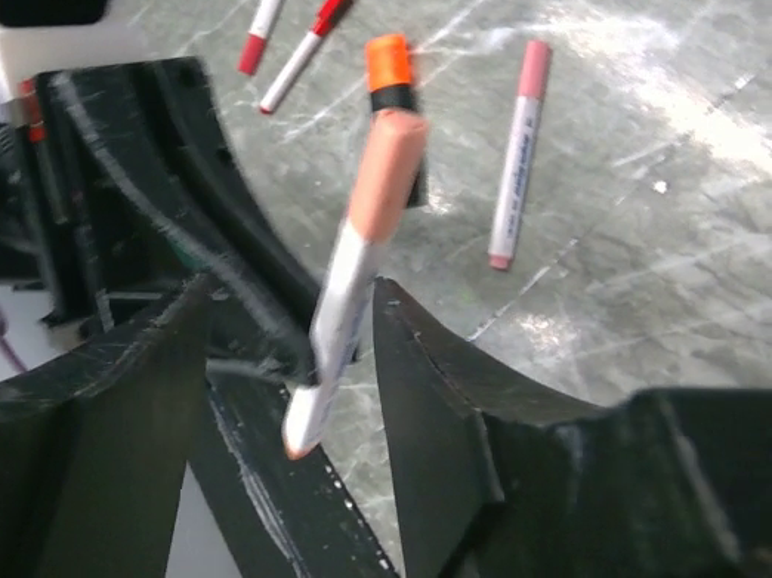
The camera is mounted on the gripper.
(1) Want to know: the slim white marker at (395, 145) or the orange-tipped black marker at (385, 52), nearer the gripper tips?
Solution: The slim white marker
